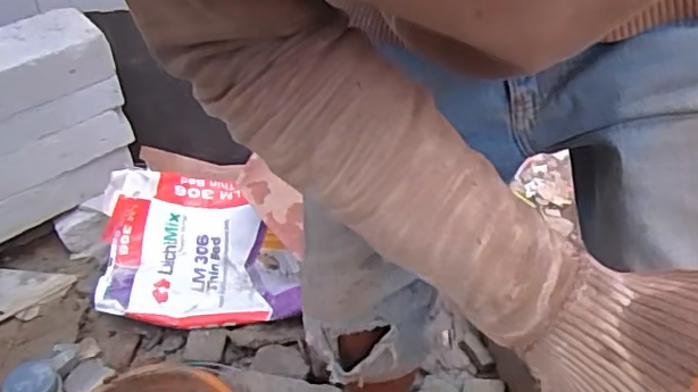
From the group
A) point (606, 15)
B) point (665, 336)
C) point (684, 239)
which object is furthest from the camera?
point (684, 239)

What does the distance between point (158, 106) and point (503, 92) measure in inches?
45.16

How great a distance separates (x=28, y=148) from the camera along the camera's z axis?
4.077 feet

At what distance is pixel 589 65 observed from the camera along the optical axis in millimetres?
485

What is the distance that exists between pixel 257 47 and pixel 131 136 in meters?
1.138

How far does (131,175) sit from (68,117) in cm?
18.3

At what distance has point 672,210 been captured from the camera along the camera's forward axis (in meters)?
0.480

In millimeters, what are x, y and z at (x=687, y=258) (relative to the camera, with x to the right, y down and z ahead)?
(239, 44, 486)

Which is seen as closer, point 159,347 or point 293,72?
point 293,72

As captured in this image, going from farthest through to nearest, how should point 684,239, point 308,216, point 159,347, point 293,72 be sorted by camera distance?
point 159,347
point 308,216
point 684,239
point 293,72

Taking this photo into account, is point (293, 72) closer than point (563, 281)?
No

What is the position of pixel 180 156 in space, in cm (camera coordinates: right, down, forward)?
(-40.8, -9.6, 152.0)

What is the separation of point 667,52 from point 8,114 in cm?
111.1

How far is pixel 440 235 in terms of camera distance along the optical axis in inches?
12.93

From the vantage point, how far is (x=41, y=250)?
1382mm

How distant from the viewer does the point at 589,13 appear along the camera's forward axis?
26.8 centimetres

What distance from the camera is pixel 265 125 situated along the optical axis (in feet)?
1.151

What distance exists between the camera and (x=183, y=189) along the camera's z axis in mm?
1448

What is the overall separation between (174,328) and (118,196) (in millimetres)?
314

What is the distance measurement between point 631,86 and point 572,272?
0.216 metres

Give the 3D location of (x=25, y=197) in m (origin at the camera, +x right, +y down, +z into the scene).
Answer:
(-0.664, 0.002, 1.267)

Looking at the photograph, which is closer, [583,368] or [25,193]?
[583,368]

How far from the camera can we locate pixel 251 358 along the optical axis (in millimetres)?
1193
